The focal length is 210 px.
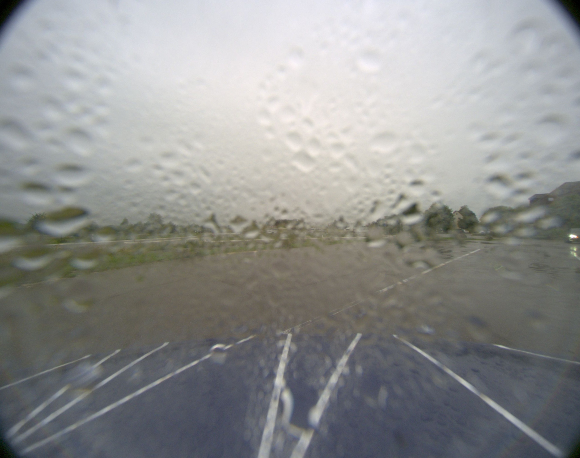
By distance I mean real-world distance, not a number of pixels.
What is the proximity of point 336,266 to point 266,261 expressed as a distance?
123 inches

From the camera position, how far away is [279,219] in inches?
2958

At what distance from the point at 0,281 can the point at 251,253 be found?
8661 mm

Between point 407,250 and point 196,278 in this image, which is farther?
point 407,250

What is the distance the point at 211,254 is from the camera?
11245 millimetres

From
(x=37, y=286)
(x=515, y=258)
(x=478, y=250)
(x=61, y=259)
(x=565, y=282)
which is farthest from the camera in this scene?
(x=478, y=250)

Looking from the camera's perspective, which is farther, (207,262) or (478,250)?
(478,250)

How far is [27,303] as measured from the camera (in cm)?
434

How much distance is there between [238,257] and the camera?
419 inches

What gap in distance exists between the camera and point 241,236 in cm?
3862

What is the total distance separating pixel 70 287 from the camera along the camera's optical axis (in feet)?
17.7

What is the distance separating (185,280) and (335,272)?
4.95 metres

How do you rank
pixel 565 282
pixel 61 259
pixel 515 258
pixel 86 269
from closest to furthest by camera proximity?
pixel 565 282, pixel 86 269, pixel 61 259, pixel 515 258

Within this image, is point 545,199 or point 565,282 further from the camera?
point 545,199

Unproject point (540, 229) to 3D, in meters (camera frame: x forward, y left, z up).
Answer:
(36.69, -44.87, -0.12)

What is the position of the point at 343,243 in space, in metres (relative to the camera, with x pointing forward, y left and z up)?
(17.95, -4.74, -1.31)

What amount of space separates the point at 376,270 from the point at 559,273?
590 cm

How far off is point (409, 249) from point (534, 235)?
42.7 metres

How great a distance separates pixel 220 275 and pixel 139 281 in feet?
7.45

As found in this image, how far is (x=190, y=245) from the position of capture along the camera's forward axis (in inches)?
911

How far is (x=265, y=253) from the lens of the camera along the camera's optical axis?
11957 millimetres

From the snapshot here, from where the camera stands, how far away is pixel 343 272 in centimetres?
740

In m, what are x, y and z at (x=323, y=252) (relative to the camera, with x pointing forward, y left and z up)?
(12.59, -2.06, -1.44)
